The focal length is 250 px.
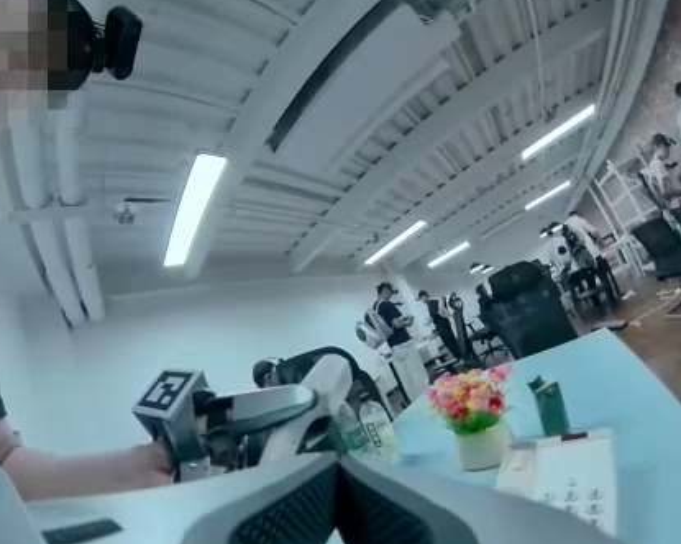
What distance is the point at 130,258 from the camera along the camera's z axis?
100.73 inches

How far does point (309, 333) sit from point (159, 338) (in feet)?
6.900

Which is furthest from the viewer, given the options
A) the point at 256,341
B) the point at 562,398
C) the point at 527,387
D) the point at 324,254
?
the point at 324,254

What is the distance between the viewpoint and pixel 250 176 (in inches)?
98.87

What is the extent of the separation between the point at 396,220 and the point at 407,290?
1.434 metres

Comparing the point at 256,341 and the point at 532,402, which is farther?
the point at 256,341

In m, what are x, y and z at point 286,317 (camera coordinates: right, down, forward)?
(-0.826, 0.669, 3.671)

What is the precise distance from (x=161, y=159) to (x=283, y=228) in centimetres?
194.9

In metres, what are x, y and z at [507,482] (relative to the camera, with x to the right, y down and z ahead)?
(0.220, 0.258, 0.207)

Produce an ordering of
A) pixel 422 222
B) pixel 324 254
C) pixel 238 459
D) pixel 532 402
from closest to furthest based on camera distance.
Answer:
pixel 238 459
pixel 532 402
pixel 422 222
pixel 324 254

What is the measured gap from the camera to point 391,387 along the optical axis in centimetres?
349.4

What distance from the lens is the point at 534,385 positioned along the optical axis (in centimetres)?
33.2

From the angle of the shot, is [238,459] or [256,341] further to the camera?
[256,341]

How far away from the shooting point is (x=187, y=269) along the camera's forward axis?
112.06 inches

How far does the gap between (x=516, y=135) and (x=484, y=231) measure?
85.36 inches

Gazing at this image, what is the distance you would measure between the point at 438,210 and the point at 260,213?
9.885ft

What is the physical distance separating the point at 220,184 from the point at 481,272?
16.536 feet

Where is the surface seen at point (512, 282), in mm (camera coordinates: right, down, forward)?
(990, 25, 1274)

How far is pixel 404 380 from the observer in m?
2.915

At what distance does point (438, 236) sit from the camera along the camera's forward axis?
17.260 feet

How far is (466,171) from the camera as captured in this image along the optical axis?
155.96 inches

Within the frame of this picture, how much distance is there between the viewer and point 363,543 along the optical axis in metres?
0.060

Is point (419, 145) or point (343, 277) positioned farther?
point (343, 277)
